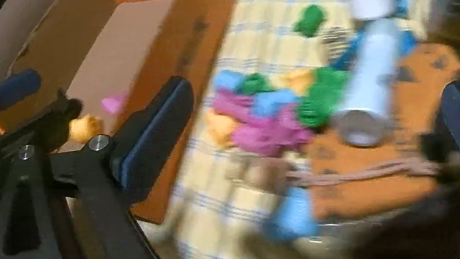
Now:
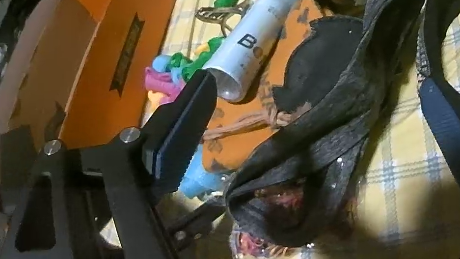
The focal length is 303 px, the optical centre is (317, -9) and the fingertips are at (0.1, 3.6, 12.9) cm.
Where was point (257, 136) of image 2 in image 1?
[389, 184]
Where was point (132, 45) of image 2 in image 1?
[192, 50]
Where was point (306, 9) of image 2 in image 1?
[442, 55]
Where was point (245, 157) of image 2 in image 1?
[373, 206]
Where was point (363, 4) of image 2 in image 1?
out of view
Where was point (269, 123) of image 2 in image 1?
[412, 171]
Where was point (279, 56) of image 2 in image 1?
[411, 101]
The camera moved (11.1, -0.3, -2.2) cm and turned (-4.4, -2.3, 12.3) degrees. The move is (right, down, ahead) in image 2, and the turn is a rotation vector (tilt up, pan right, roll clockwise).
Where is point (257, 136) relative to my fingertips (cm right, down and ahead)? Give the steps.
Match in image 1: (389, 184)
Lens distortion: too large to triangulate
Estimated depth ≈ 18.0 cm
Right of the camera ≈ -3.9 cm
Down from the camera ≈ 9.5 cm
Offset = (right, down, depth) − fingertips = (-3.9, 9.5, 18.0) − (0.1, 3.6, 12.9) = (-4.0, 5.9, 5.1) cm
Between the fingers? no
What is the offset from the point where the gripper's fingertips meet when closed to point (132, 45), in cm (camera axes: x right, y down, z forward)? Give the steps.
Match in image 1: (192, 50)
Lens distortion: too large to triangulate
Estimated depth ≈ 28.3 cm
Right of the camera ≈ -20.2 cm
Down from the camera ≈ 5.9 cm
Offset = (right, down, depth) − fingertips = (-20.2, 5.9, 28.3) − (0.1, 3.6, 12.9) = (-20.3, 2.3, 15.4) cm
Between the fingers? no
